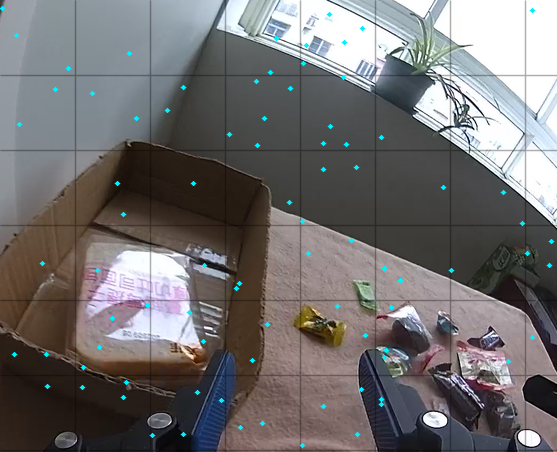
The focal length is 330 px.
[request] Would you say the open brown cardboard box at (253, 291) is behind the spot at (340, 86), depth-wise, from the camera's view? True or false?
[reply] False
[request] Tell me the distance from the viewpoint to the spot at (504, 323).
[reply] The depth is 476 millimetres.
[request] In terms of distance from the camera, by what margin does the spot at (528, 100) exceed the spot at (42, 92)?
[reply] Approximately 1188 millimetres.
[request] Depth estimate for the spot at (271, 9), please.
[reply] It's 1244 millimetres away.
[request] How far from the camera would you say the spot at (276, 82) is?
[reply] Looks like 748 millimetres.
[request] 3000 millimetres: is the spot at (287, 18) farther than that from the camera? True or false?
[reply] False
